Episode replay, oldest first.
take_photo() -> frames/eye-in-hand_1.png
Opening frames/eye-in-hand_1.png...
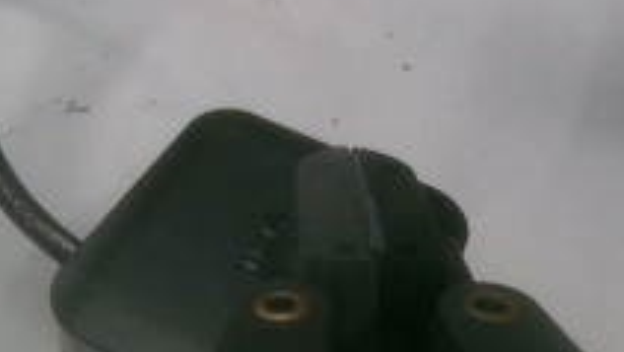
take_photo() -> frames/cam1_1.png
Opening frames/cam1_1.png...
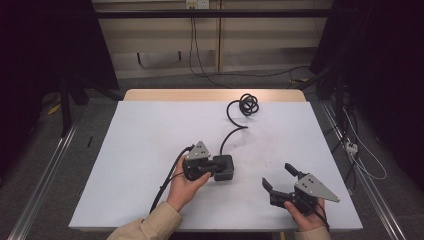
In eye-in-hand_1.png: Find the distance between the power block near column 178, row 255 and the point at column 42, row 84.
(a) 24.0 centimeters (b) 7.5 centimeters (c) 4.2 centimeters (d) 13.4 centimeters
d
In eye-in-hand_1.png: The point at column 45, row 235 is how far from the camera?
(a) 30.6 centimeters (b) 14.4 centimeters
b
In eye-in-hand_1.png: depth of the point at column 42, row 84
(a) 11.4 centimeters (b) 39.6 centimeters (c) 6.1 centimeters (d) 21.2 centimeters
d
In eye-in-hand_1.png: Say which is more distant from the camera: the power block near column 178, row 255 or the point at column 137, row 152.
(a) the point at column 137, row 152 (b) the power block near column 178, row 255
a
